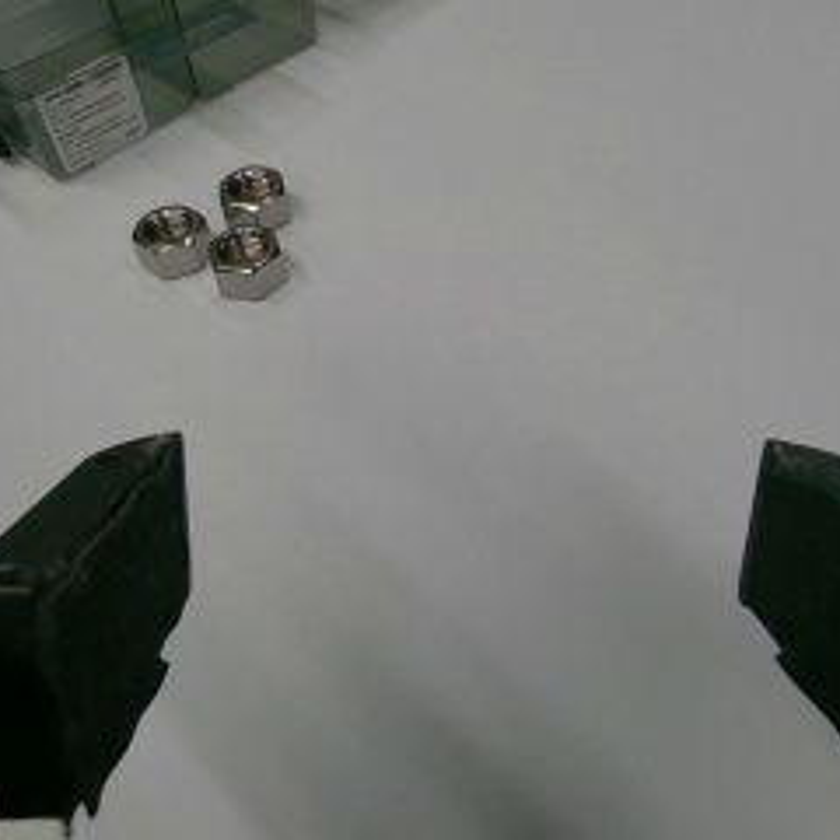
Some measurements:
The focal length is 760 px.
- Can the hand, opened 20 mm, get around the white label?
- No.
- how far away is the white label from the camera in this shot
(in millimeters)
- About 260 mm.
